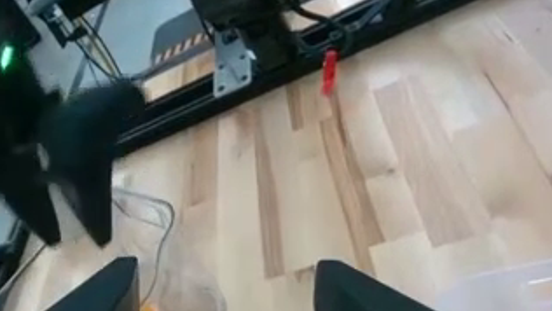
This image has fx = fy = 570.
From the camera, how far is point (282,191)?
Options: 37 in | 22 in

22 in

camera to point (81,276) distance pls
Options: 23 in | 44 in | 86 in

23 in

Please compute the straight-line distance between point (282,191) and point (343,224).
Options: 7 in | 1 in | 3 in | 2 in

3 in

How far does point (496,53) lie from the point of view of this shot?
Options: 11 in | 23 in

23 in

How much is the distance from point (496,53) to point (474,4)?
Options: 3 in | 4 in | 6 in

4 in

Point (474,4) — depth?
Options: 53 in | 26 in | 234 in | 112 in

26 in

